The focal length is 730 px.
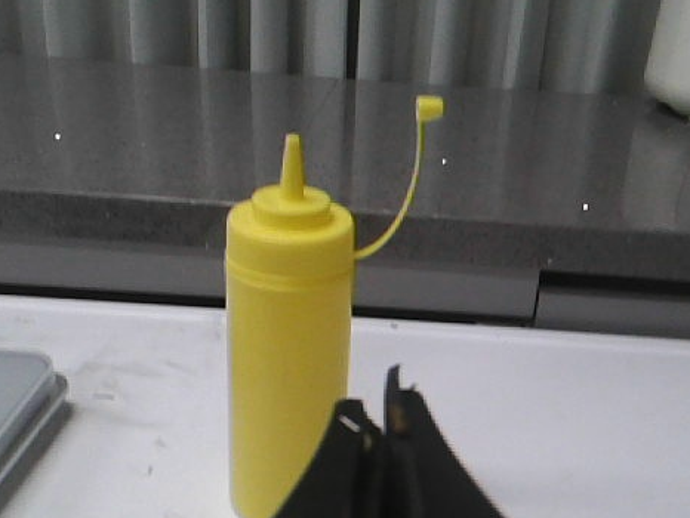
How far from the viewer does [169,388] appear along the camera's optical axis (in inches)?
20.01

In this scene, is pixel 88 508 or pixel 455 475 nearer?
pixel 455 475

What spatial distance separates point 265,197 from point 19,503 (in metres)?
0.220

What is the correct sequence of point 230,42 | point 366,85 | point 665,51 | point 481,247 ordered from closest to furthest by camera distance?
point 481,247 → point 665,51 → point 366,85 → point 230,42

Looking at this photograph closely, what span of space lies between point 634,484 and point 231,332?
259 mm

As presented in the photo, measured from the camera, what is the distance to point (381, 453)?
0.307 ft

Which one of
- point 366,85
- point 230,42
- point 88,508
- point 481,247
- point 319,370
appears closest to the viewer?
point 319,370

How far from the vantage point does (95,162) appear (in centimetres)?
66.5

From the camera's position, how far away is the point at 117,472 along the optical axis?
42.8cm

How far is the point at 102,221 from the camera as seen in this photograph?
58.7 centimetres

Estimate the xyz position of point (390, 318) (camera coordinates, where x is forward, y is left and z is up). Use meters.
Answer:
(0.624, -0.039, -0.051)

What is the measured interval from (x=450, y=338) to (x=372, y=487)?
51.1 cm

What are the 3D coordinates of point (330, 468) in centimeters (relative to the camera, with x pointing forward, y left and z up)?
(9.0, 0.2, -2.6)

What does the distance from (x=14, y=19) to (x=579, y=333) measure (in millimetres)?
1034

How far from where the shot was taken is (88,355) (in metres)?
0.543

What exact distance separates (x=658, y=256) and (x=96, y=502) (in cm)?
43.1

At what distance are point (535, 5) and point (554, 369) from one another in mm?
721

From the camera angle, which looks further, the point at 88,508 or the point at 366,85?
the point at 366,85

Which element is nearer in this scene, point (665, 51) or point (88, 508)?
point (88, 508)

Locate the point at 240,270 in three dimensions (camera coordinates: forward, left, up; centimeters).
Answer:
(33.5, 4.8, -0.5)

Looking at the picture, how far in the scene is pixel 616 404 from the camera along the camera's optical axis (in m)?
0.510

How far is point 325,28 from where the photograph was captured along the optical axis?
112.3 centimetres

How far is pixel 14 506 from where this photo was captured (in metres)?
0.401
